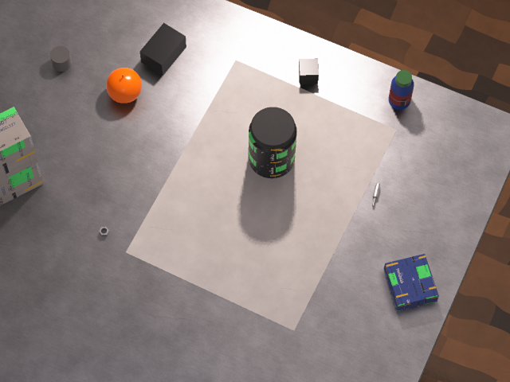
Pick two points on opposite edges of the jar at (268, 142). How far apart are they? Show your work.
Real span ~ 8.4 cm
Edges: (249, 142), (296, 142)
Span in the image = 296 - 249 = 47 px
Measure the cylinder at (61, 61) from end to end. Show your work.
Real span ~ 4.8 cm
Edges: (58, 46), (63, 71)
Span in the image = sqrt((63 - 58)**2 + (71 - 46)**2) = 25 px
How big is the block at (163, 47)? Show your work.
Real span ~ 8.5 cm
Edges: (148, 66), (177, 32)
Span in the image = sqrt((177 - 148)**2 + (66 - 32)**2) = 45 px
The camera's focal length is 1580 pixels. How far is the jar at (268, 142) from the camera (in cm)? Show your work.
Depth = focal length * real span / span in the image = 1580 * 8.4 / 47 = 282.4 cm
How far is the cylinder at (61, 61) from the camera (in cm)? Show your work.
Depth = focal length * real span / span in the image = 1580 * 4.8 / 25 = 303.4 cm
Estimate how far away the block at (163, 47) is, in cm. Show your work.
Depth = focal length * real span / span in the image = 1580 * 8.5 / 45 = 298.4 cm
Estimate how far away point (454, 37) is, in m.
4.04
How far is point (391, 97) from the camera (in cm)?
297.2
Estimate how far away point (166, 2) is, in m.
3.09
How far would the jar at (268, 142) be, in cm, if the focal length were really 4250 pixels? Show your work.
Depth = focal length * real span / span in the image = 4250 * 8.4 / 47 = 759.6 cm
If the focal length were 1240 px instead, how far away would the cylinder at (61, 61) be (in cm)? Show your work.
Depth = focal length * real span / span in the image = 1240 * 4.8 / 25 = 238.1 cm
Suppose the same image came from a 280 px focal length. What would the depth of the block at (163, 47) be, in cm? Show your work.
Depth = focal length * real span / span in the image = 280 * 8.5 / 45 = 52.9 cm
